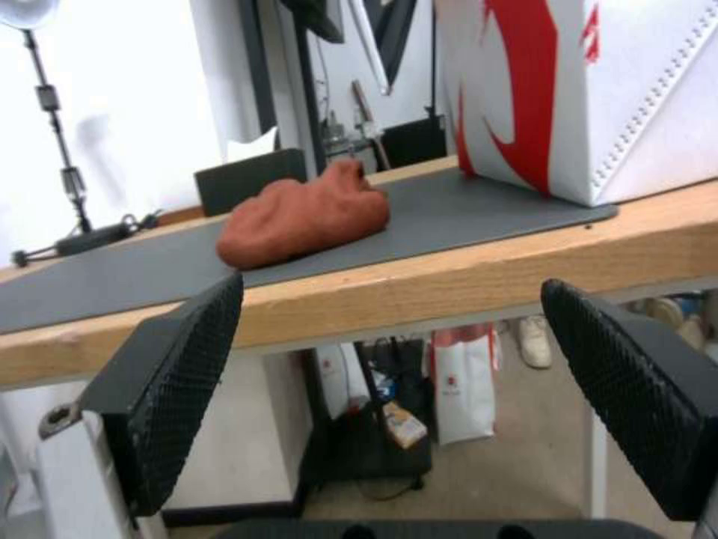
Input: How far away from the viewer does the brick-red towel located at <303, 212> sit, in inches?
Output: 11.1 inches
Input: between the spot at pixel <339, 295> and the spot at pixel <25, 308> which is further from camera
Output: the spot at pixel <25, 308>
Input: If I'm looking through this camera, how far away is the spot at pixel <105, 207>, in inches?
Output: 38.7 inches
Input: Which one's nearer, the spot at pixel <620, 206> or the spot at pixel <143, 369>?
Output: the spot at pixel <143, 369>
Input: Depth to the spot at pixel <420, 141>, please. Measure in inches.
Output: 106.3 inches
Input: Based on this photo, what's the distance between the brick-red towel located at <303, 212> and the spot at pixel <105, 207>, in inches?
Output: 37.7 inches
